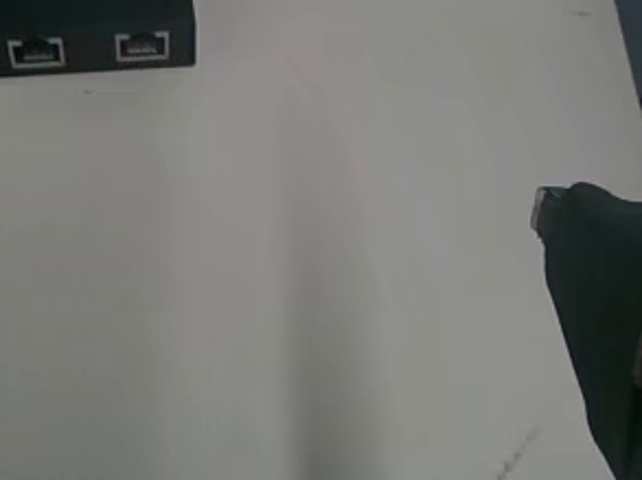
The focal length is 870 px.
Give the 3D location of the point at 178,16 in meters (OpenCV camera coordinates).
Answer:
(-0.035, -0.055, 0.207)

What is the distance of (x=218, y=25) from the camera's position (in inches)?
8.94

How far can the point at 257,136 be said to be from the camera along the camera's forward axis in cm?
21.3

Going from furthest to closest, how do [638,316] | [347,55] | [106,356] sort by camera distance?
[347,55], [106,356], [638,316]

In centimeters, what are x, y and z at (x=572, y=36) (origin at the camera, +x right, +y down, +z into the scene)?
(6.9, -5.7, 25.0)

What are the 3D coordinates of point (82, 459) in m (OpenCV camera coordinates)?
(-0.047, 0.043, 0.171)

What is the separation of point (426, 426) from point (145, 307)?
0.207 ft

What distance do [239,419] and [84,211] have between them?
0.059 meters

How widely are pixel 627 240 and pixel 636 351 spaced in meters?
0.010

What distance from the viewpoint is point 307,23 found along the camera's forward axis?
232mm

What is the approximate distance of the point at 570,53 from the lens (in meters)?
0.246

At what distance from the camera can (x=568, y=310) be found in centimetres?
9.9

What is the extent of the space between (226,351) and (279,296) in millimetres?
17

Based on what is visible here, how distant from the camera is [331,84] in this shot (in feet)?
0.734

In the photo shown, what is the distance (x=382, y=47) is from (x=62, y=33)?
0.085 meters

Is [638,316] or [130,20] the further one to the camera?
[130,20]

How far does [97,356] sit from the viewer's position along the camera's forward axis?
0.595 ft

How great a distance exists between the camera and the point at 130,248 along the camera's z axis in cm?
19.4

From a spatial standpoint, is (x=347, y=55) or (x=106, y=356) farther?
(x=347, y=55)

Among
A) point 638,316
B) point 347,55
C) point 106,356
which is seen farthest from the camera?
point 347,55

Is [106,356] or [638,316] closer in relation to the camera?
[638,316]

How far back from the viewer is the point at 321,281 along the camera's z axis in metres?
0.198

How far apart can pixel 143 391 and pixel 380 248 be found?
63 millimetres
